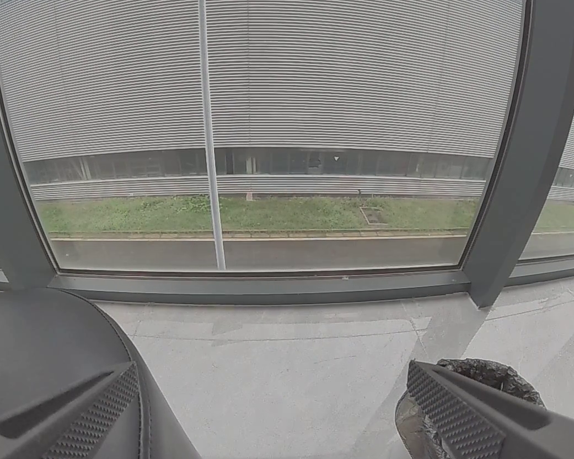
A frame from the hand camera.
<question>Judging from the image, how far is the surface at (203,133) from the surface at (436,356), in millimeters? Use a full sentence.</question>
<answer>The distance of the surface at (203,133) from the surface at (436,356) is about 840 millimeters.</answer>
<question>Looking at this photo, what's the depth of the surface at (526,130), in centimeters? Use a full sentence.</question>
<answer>From where the picture was taken, the surface at (526,130) is about 61.3 centimeters away.</answer>
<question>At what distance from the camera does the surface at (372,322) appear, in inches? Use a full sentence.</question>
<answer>Looking through the camera, the surface at (372,322) is about 30.9 inches away.</answer>
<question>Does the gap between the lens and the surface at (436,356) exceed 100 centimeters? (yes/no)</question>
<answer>No.</answer>
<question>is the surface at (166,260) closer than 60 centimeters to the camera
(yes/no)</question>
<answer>No.</answer>
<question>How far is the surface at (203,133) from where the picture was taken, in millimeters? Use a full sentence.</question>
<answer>Along the camera's viewing axis, the surface at (203,133) is 650 millimeters out.</answer>
